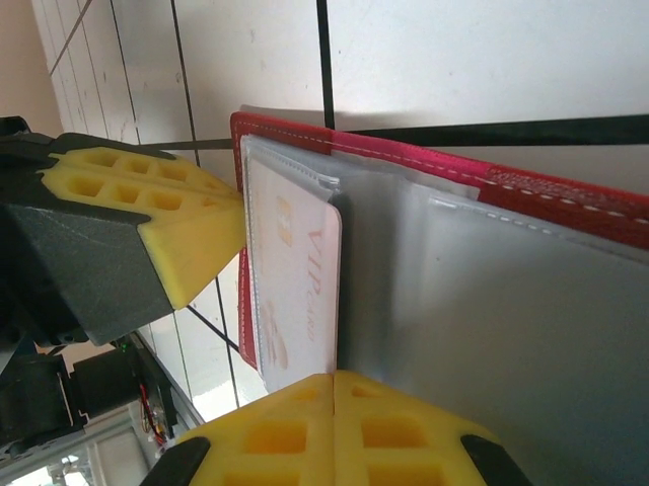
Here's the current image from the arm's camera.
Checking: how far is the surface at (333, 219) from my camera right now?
79 millimeters

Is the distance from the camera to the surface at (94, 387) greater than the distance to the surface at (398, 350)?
yes

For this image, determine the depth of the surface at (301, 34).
105 millimeters

